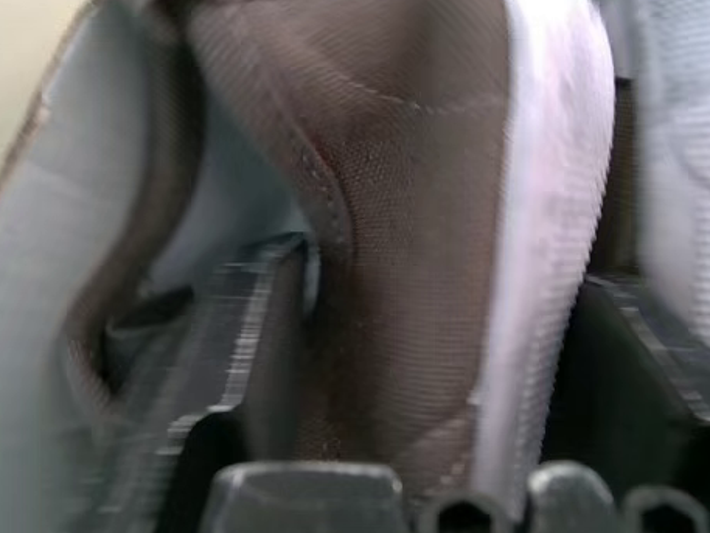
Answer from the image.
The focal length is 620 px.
| the grey-black shoe at (421, 179) observed depth | 8 centimetres |
| Euclidean the grey-black shoe at (421, 179)–the spot at pixel (240, 294) | 3 centimetres |
| the spot at pixel (240, 294) z-depth | 8 centimetres |
| sensor-to-spot at pixel (358, 22) distance | 8 centimetres |
